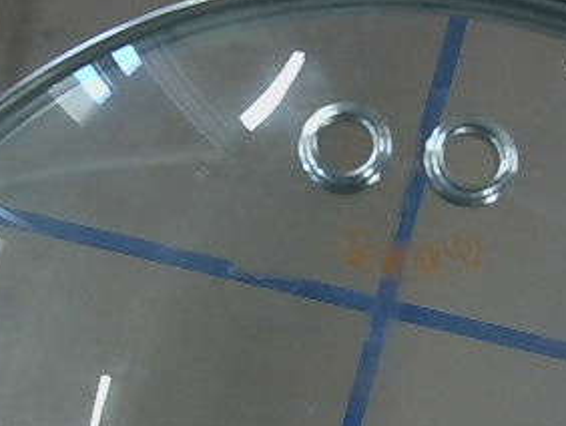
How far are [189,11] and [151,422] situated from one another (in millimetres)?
239

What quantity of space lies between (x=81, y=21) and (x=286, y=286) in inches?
6.66

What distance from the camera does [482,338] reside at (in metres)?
0.476

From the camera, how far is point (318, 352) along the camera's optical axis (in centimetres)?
47.6

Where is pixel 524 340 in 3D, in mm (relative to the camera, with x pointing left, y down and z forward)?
(-125, 66, 473)

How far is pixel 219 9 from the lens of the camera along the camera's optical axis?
0.195 meters

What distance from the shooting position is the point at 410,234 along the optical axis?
446 mm

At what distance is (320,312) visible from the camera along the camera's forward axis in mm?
473

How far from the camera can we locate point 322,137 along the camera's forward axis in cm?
27.4

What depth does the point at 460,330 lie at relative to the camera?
47.7 cm

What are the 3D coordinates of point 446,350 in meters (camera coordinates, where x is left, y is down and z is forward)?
(-0.085, 0.072, 0.479)

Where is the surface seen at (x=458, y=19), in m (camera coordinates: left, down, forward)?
(-0.038, -0.042, 0.204)

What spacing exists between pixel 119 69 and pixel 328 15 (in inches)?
1.85

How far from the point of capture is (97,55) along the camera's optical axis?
204 mm

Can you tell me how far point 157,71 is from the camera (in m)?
0.205
